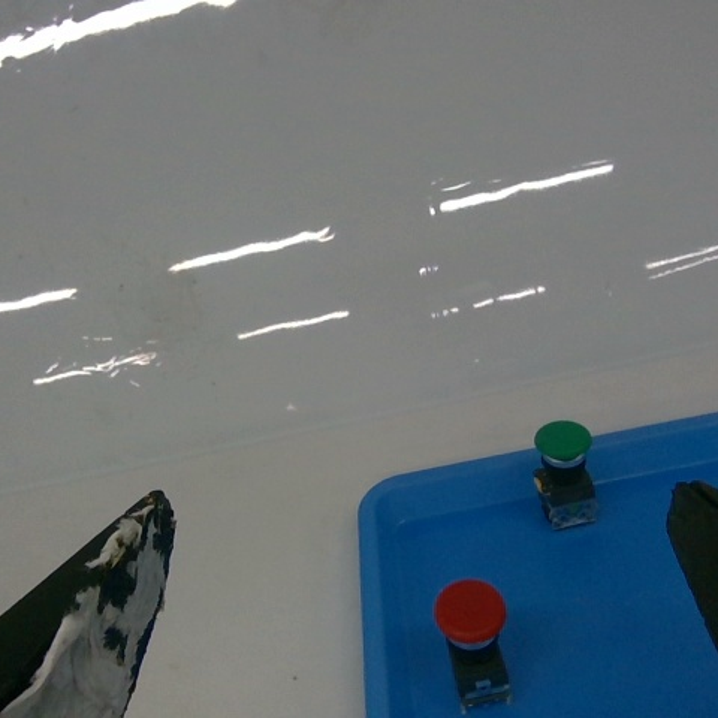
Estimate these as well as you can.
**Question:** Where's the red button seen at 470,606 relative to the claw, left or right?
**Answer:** Right.

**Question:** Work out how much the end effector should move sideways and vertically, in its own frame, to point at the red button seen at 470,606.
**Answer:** Shift 46 millimeters to the right and 201 millimeters down.

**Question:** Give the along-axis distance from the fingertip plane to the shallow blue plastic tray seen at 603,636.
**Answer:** 154 millimeters along the approach axis.

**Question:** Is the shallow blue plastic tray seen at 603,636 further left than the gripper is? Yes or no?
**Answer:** no

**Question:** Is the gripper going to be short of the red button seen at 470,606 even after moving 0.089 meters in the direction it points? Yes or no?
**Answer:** yes

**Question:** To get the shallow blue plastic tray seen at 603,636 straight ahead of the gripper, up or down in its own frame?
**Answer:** Move the gripper down.

